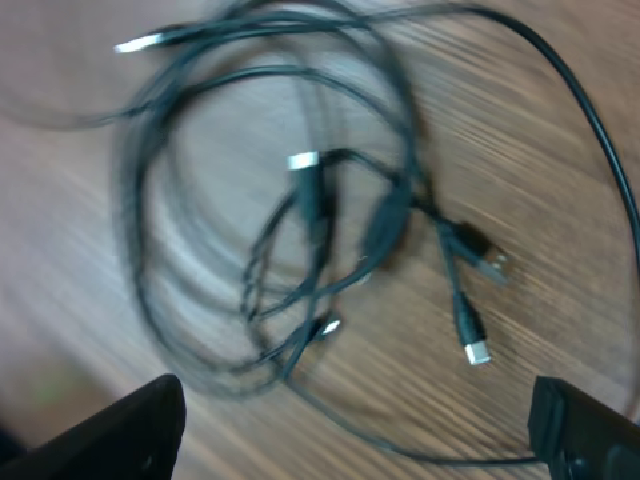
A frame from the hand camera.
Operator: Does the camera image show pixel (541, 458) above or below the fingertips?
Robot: below
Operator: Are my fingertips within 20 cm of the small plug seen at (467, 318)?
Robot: yes
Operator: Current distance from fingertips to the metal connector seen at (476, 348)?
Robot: 10.4 cm
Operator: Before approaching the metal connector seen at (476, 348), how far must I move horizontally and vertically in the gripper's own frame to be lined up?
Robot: right by 4.8 cm / down by 4.9 cm
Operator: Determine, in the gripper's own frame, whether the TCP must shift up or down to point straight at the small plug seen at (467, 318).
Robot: down
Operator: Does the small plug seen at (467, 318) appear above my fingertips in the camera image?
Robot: yes
